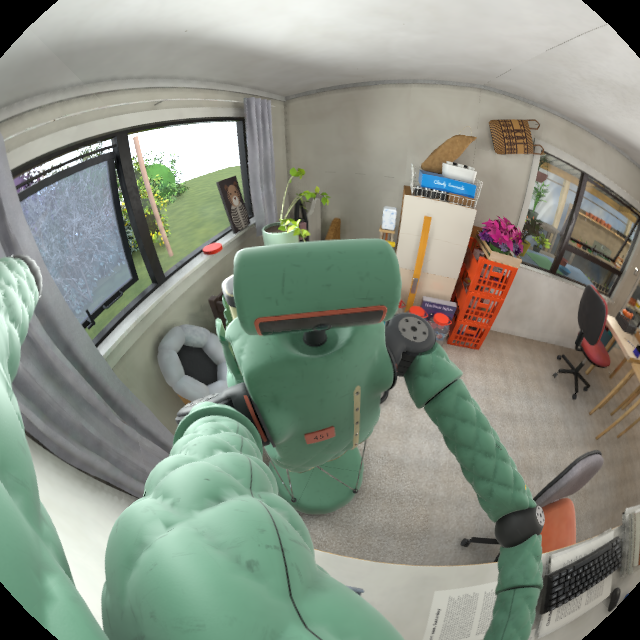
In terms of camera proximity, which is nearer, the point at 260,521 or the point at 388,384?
the point at 260,521

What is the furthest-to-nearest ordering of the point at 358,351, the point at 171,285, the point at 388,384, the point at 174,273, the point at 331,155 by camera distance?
the point at 331,155 > the point at 174,273 > the point at 171,285 > the point at 388,384 > the point at 358,351

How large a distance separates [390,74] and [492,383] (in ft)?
8.393

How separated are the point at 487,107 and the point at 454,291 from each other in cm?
174.0

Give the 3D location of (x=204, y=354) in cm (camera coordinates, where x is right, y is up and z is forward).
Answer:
(-62.9, -18.8, 124.9)

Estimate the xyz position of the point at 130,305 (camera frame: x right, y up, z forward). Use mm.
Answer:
(-882, 67, 925)

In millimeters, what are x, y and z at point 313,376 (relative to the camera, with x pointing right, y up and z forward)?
(-11, -93, 402)

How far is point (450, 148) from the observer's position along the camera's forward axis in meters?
1.353

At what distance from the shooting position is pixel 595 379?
59.77 inches

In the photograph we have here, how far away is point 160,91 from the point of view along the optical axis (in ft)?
2.000

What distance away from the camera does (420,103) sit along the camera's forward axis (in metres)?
1.322

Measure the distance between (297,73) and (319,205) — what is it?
1238 millimetres

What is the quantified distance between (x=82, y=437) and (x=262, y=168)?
1.754 metres

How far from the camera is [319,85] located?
1.340 metres

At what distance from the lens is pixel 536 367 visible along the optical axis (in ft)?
5.829

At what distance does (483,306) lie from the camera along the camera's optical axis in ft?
5.638

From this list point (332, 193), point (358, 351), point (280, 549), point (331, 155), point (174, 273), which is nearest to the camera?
point (280, 549)

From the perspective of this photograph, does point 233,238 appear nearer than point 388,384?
No

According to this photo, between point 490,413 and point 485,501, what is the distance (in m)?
1.565

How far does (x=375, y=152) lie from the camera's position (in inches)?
67.90

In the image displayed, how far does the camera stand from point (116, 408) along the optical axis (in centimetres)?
75.9

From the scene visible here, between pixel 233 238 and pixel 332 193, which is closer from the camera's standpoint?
pixel 233 238

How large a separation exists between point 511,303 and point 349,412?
2433mm
